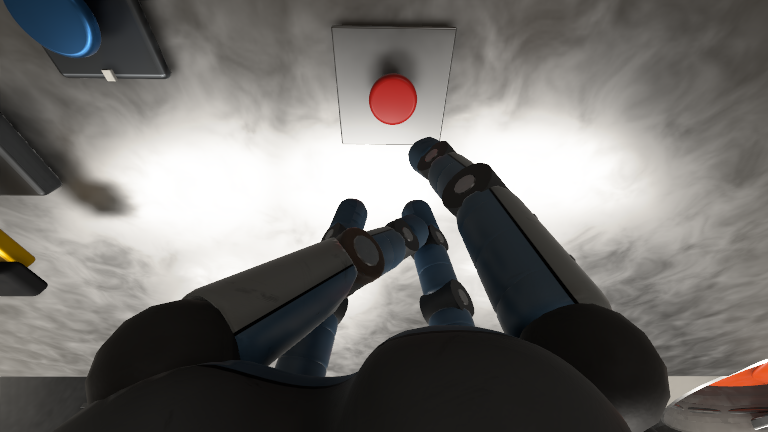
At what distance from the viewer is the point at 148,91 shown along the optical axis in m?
0.271

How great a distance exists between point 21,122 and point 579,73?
0.580m

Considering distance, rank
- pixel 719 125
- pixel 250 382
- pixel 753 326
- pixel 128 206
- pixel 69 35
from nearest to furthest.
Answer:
1. pixel 250 382
2. pixel 69 35
3. pixel 719 125
4. pixel 128 206
5. pixel 753 326

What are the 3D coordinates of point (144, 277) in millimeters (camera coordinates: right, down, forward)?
(-408, 105, 462)

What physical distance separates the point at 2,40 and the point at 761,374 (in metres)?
2.211

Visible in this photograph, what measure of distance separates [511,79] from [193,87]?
0.314 m

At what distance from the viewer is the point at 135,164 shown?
32.4 cm

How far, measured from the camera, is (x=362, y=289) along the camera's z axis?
48.7 centimetres

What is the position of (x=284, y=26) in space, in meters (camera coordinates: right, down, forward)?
(-0.087, -0.166, 0.238)

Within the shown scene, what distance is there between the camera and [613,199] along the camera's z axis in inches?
14.18

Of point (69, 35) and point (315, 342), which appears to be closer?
point (315, 342)

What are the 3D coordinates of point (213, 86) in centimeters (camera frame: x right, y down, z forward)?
(-16.9, -12.8, 26.9)

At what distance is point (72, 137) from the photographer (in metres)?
0.302

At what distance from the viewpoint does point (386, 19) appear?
235 millimetres

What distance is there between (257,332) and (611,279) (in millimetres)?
597

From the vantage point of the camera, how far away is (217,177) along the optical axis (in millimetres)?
336

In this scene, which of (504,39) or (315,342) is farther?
(504,39)

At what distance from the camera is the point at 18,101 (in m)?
0.277

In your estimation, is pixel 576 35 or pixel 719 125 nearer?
pixel 576 35

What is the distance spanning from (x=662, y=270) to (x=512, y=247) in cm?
58.9

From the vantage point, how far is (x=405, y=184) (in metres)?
0.344

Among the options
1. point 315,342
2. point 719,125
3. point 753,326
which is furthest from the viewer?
point 753,326

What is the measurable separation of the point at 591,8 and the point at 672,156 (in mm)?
215
